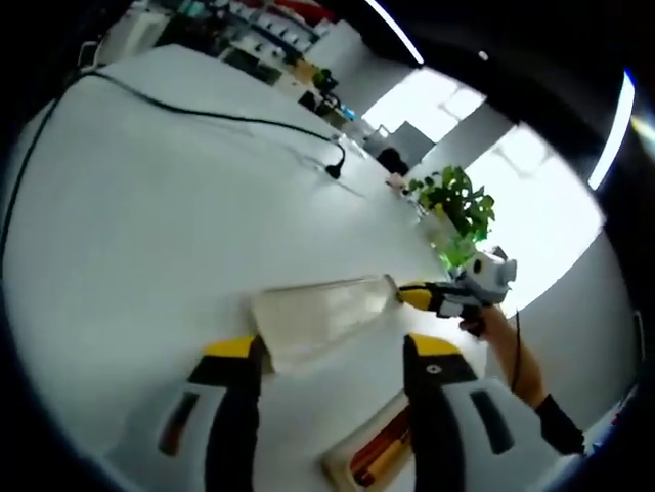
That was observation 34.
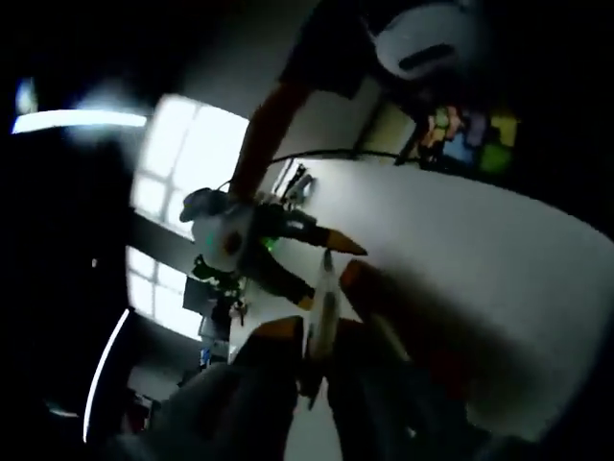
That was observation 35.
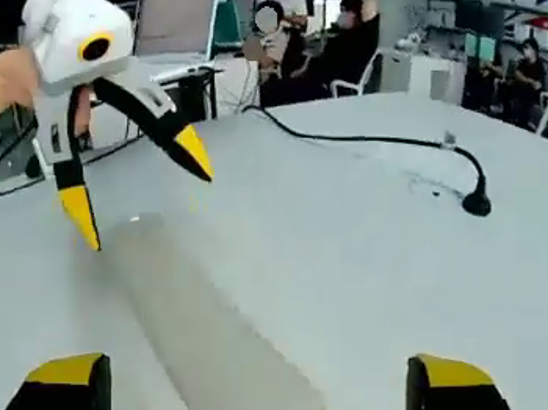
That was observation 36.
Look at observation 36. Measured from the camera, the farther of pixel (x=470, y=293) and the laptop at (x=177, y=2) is the laptop at (x=177, y=2).
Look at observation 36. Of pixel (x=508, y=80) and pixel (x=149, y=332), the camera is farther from pixel (x=508, y=80).
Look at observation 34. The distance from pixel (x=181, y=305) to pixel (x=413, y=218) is eighty-six centimetres.
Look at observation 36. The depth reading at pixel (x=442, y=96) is three hundred fifteen centimetres.
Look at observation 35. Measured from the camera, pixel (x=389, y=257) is twenty-five centimetres away.
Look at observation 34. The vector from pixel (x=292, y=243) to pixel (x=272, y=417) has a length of sixteen centimetres.
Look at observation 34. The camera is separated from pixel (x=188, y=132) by eighteen centimetres.
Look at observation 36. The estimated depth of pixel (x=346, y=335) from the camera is twenty centimetres.
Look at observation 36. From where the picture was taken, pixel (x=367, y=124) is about sixty-three centimetres away.
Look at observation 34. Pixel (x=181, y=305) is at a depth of ten centimetres.
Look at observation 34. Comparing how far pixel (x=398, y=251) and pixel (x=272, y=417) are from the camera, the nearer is pixel (x=272, y=417).
